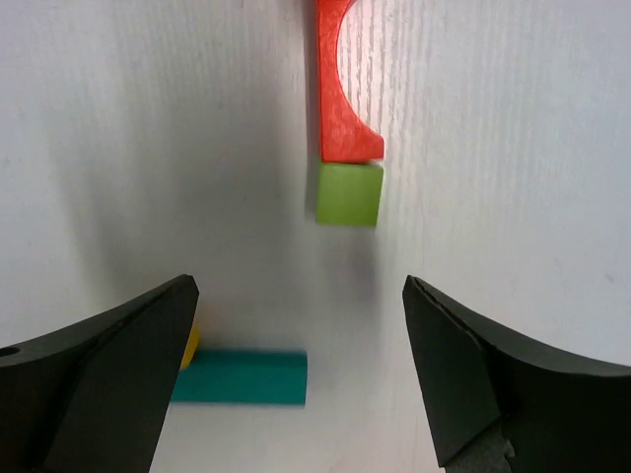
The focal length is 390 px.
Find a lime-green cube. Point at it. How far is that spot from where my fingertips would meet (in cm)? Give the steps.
Where the fingertips would meet: at (299, 285), depth ≈ 14.9 cm
Lime-green cube: at (349, 189), depth ≈ 15.2 cm
Ahead = object depth - fingertip depth = 15.2 - 14.9 = 0.3 cm
Right of the fingertips ≈ 2.0 cm
Down from the fingertips ≈ -3.7 cm
Straight-line distance = sqrt(ahead^2 + right^2 + down^2) = sqrt(0.3^2 + 2.0^2 + (-3.7)^2) = 4.2 cm
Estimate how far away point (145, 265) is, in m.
0.184
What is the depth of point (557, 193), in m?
0.183
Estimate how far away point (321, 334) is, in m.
0.201
